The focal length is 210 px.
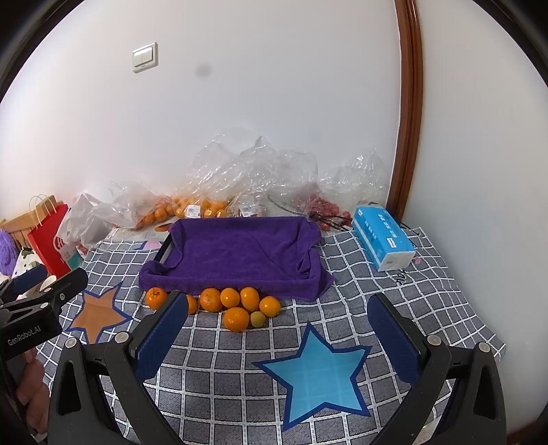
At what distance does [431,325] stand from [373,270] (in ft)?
0.545

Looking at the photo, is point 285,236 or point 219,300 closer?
point 219,300

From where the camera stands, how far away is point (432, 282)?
34.7cm

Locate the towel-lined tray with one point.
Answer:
[240, 253]

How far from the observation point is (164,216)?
56.9 cm

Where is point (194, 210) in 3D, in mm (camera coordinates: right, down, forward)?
(-233, -64, 554)

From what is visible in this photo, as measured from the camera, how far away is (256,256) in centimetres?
43.9

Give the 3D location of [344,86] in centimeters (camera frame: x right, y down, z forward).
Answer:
(18.8, -41.7, 47.4)

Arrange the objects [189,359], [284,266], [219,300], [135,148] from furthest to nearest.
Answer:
[135,148] → [284,266] → [219,300] → [189,359]

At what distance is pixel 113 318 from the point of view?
0.948 ft

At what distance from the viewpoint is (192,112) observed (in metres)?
0.497

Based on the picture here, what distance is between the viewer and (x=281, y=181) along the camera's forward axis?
0.491 metres

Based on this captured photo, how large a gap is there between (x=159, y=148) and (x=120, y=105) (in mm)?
223

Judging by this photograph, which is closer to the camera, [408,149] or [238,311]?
[238,311]

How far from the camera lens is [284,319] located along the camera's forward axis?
0.320 meters

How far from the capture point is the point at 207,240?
48.7 cm

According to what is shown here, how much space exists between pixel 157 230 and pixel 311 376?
1.715 feet

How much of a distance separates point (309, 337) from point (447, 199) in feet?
1.628

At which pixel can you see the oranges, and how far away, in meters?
(236, 318), 0.296 meters
